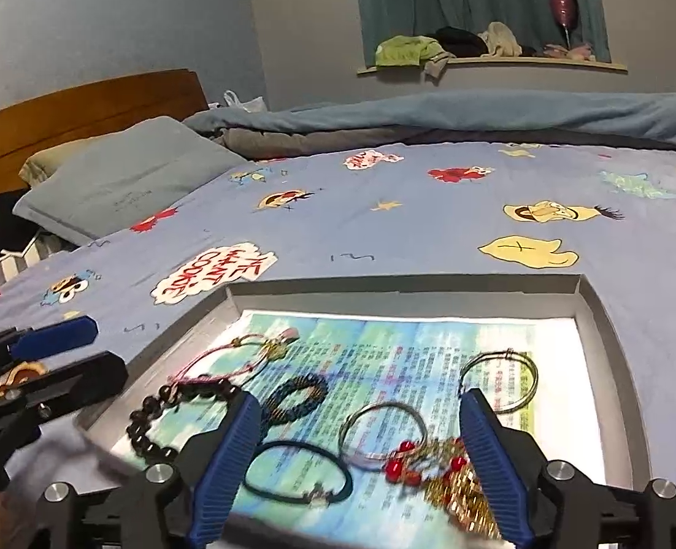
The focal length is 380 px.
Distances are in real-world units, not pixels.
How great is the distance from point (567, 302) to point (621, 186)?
0.426 m

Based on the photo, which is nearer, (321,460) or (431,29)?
(321,460)

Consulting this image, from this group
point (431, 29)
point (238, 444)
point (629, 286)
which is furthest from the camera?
point (431, 29)

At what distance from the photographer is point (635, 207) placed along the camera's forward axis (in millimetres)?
387

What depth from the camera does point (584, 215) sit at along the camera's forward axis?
39.2cm

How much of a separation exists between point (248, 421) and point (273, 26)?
265.5 centimetres

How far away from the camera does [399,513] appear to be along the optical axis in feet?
0.445

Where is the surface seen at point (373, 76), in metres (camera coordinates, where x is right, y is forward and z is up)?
(0.204, 2.076, 1.211)

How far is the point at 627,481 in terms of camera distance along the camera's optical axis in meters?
0.096

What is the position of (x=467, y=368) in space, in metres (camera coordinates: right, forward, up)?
(0.076, 0.208, -0.055)

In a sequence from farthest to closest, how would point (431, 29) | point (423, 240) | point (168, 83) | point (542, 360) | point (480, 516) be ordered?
1. point (431, 29)
2. point (168, 83)
3. point (423, 240)
4. point (542, 360)
5. point (480, 516)

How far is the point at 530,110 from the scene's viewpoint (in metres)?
0.894

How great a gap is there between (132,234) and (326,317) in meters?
0.584

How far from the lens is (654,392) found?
0.473 feet

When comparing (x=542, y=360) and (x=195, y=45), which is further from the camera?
(x=195, y=45)

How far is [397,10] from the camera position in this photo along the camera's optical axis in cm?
208.4

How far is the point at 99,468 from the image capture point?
18.8 cm

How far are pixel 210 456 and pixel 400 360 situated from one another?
168 mm

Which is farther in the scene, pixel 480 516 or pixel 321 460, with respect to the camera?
pixel 321 460

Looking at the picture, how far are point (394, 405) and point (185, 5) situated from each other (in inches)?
88.29

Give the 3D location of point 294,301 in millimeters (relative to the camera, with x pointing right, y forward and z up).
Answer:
(-36, 307, -22)

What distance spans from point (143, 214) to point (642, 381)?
941 mm

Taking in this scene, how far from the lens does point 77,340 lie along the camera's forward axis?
7.41 inches
